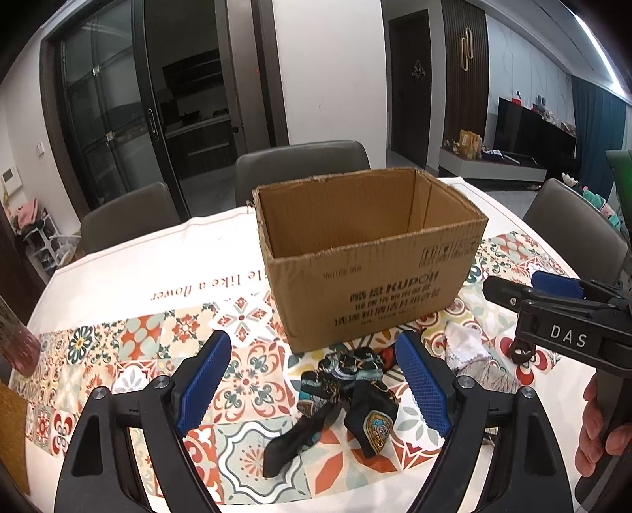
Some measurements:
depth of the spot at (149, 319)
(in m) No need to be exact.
~0.33 meters
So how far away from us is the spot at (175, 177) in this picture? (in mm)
~1272 millimeters
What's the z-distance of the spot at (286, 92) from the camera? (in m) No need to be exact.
~1.02 meters
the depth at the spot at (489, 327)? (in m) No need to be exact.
~0.27 meters
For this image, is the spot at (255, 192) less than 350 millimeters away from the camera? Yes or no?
yes
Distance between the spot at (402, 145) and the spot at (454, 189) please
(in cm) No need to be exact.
~332 centimeters
